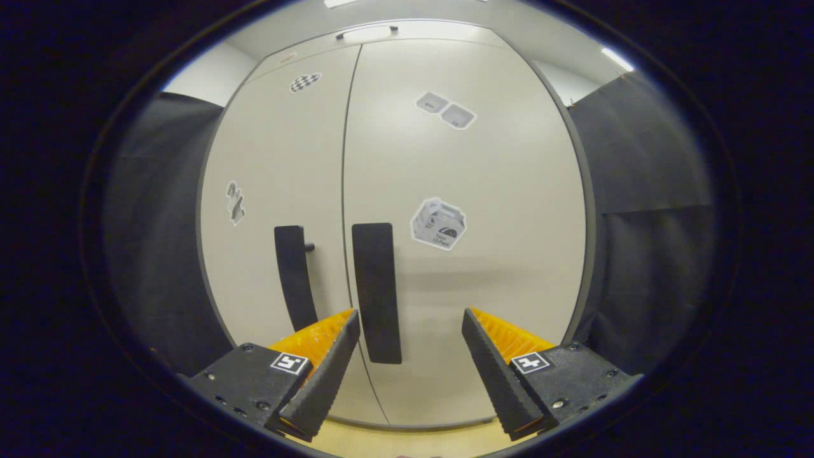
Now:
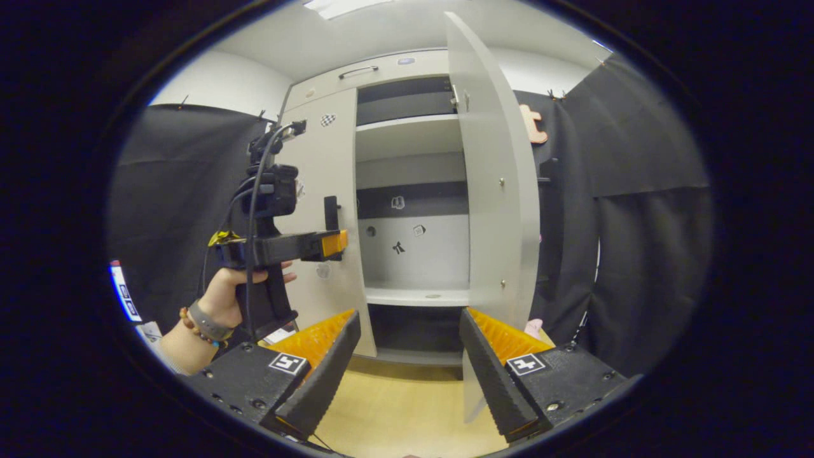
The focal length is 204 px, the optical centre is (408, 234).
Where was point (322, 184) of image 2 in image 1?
[276, 194]
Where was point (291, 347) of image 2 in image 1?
on the gripper
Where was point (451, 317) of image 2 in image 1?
hidden
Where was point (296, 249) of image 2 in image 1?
moved
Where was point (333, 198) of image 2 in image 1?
[296, 232]
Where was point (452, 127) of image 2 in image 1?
hidden
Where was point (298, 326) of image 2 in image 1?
hidden
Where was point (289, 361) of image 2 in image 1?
on the gripper
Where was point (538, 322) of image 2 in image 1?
hidden
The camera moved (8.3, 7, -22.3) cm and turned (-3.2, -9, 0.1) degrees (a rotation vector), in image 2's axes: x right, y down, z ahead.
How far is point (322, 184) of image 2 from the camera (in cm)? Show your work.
Same point in image 1: (276, 194)
Lens distortion: too large to triangulate
Estimated depth ≈ 42.8 cm
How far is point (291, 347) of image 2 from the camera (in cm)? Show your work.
Same point in image 1: it moves with the camera, so can't triangulate
Estimated depth ≈ 8.3 cm
